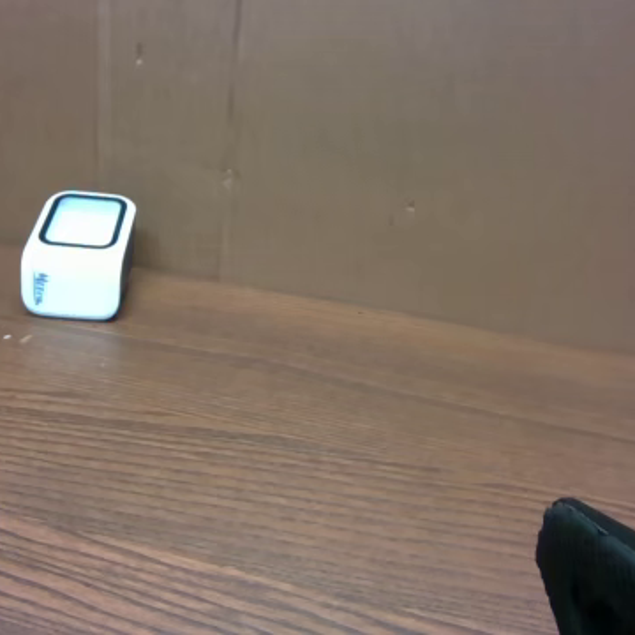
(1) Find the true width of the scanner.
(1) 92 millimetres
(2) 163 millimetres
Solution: (1) 92 millimetres
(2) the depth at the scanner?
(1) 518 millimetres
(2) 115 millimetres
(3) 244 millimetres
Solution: (1) 518 millimetres
